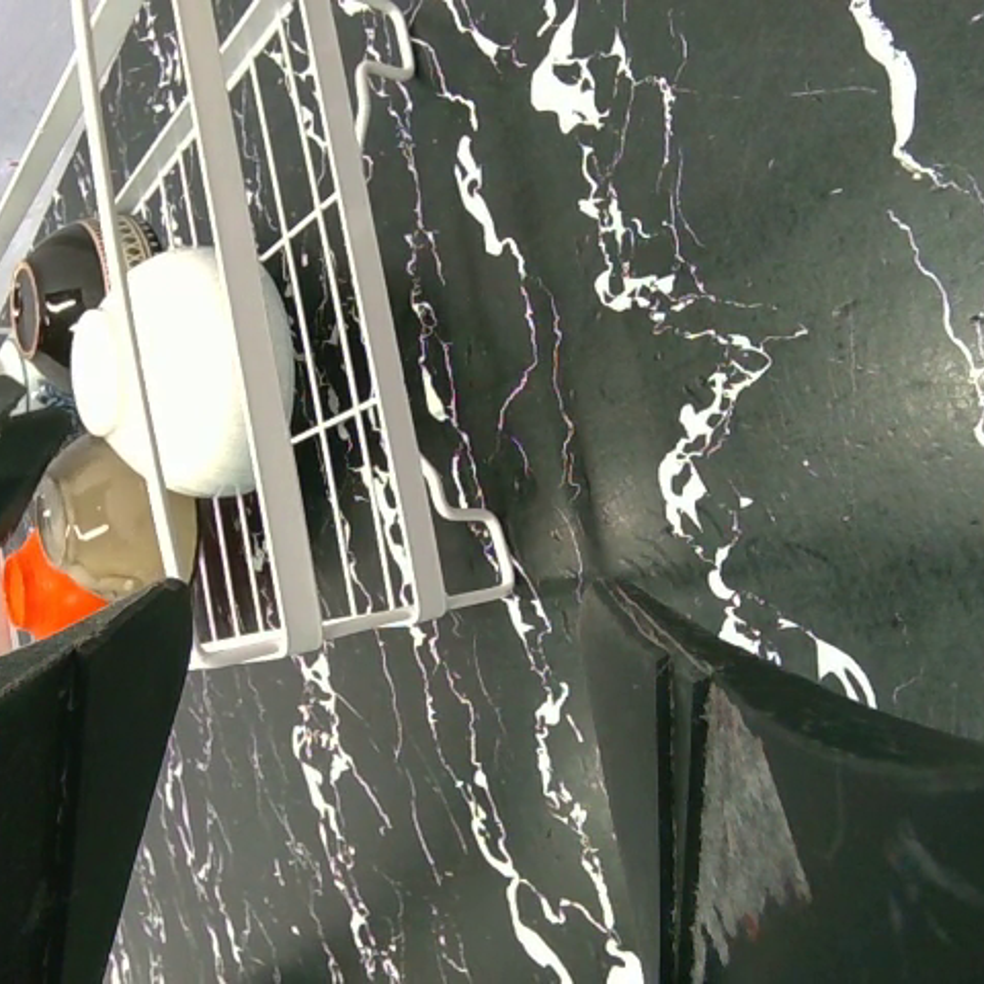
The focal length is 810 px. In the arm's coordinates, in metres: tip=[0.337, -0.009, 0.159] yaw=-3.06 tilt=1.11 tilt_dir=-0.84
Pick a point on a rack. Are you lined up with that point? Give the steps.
Rack: pixel (343, 476)
Where the gripper would land if lowered straight down: (765, 530)
Gap right in the picture ≈ -0.218 m
Gap up in the picture ≈ 0.006 m
Picture right, in the arm's axes = (cos(yaw), sin(yaw)) = (cos(-3.06), sin(-3.06)) = (-0.997, -0.082)
Picture up, in the arm's axes = (-sin(yaw), cos(yaw)) = (0.082, -0.997)
Move = gap right × picture right + gap up × picture up = -0.218 × (-0.997, -0.082) + 0.006 × (0.082, -0.997) = (0.218, 0.012) m
Goal = tip + move = (0.337, -0.009) + (0.218, 0.012) = (0.555, 0.003) m
Length of the move = √(0.218² + 0.012²) = 0.218 m
Lined up (within 0.02 m)? 0.218 ≥ 0.02, so no
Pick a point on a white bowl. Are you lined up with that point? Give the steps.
White bowl: pixel (179, 298)
Where the gripper would land if lowered straight down: (765, 530)
Gap right in the picture ≈ -0.211 m
Gap up in the picture ≈ 0.084 m
Picture right, in the arm's axes = (cos(yaw), sin(yaw)) = (cos(-3.06), sin(-3.06)) = (-0.997, -0.082)
Picture up, in the arm's axes = (-sin(yaw), cos(yaw)) = (0.082, -0.997)
Move = gap right × picture right + gap up × picture up = -0.211 × (-0.997, -0.082) + 0.084 × (0.082, -0.997) = (0.217, -0.066) m
Goal = tip + move = (0.337, -0.009) + (0.217, -0.066) = (0.554, -0.075) m
Length of the move = √(0.217² + (-0.066)²) = 0.227 m
Lined up (within 0.02 m)? 0.227 ≥ 0.02, so no
